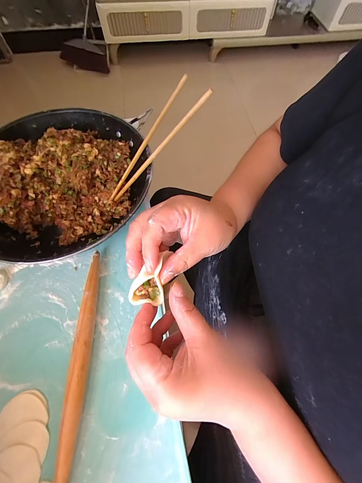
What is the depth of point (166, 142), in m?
0.340
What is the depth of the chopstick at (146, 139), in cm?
37.5
